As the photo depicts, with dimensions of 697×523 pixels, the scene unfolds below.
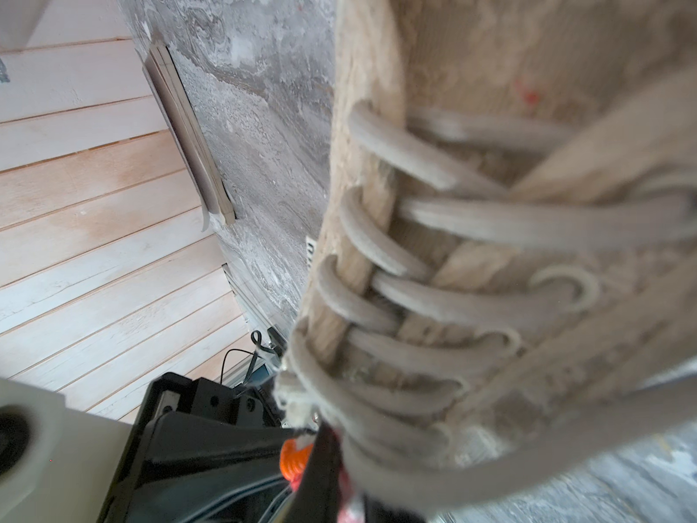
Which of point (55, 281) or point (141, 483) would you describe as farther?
point (55, 281)

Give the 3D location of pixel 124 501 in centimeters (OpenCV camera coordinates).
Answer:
(-8.3, 8.4, 11.1)

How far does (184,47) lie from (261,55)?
0.139 m

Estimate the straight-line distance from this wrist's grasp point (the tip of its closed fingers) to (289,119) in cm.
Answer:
16.1

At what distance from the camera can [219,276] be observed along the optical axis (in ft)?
2.167

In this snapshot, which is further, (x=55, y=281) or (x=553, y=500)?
(x=55, y=281)

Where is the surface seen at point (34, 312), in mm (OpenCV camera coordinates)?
(-495, 75, 470)

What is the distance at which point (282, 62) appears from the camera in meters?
0.159

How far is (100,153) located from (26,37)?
13.4 cm

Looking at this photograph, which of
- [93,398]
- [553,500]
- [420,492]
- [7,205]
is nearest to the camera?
[420,492]

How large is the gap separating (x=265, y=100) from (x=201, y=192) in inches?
9.41

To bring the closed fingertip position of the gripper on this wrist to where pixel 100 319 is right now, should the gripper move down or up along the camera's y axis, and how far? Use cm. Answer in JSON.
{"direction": "down", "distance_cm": 4.8}

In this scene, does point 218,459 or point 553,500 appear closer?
point 218,459

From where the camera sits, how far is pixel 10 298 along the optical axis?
17.53 inches

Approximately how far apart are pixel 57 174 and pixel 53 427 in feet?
1.553

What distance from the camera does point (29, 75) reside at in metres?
0.367

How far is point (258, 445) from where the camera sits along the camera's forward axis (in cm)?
12.3

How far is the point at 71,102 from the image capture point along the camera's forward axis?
1.310ft

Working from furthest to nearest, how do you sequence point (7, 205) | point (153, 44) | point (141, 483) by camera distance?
1. point (7, 205)
2. point (153, 44)
3. point (141, 483)

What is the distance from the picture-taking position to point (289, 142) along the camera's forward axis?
192mm

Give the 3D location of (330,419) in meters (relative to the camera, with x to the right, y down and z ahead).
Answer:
(-0.004, 0.035, 0.070)

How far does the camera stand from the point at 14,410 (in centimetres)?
9.7

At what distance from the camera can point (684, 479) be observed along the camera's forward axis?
9.6cm

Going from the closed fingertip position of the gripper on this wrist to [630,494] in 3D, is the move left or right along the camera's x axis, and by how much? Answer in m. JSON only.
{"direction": "right", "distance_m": 0.109}

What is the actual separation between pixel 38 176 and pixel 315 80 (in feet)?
1.602

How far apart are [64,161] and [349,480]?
22.18 inches

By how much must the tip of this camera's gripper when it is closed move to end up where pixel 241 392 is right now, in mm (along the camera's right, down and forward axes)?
(-69, 26, 87)
